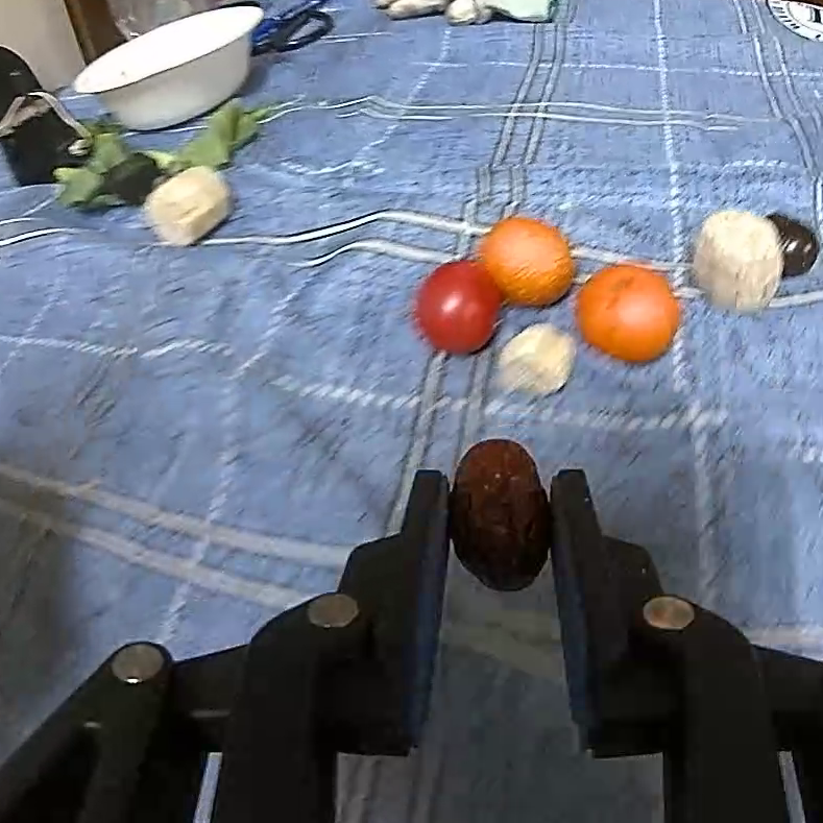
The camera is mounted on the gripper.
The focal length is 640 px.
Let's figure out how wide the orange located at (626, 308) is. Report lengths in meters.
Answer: Around 0.034 m across.
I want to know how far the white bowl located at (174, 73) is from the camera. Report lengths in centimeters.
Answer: 36.5 cm, roughly.
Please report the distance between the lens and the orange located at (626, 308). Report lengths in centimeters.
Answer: Looks like 20.2 cm.
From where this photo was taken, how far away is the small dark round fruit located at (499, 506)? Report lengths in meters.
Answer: The camera is 0.114 m from the small dark round fruit located at (499, 506).
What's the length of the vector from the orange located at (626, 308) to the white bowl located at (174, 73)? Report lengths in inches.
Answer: 13.5 in or so.
